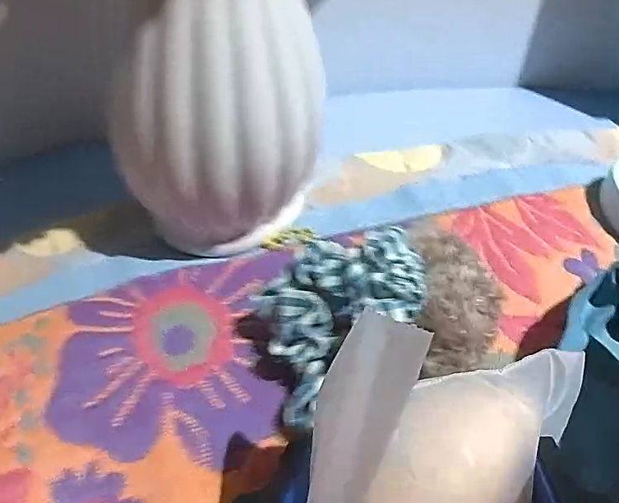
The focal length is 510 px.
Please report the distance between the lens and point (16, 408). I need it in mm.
About 159 mm
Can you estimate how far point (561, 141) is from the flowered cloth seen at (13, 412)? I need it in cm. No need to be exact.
About 34 cm
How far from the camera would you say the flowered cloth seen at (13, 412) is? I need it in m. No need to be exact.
About 0.16 m
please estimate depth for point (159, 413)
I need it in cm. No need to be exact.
About 16 cm
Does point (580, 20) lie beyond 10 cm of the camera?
Yep
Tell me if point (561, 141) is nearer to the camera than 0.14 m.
Nope
